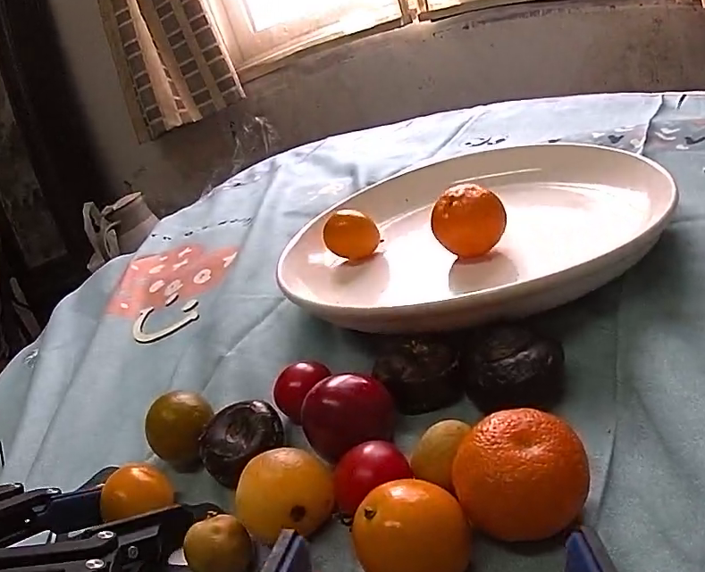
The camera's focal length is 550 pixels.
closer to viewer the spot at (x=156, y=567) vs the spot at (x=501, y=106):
spot at (x=156, y=567)
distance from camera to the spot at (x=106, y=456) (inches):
11.8
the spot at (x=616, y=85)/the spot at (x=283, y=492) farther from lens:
spot at (x=616, y=85)
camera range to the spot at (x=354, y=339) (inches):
12.0
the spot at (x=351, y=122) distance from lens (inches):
50.6
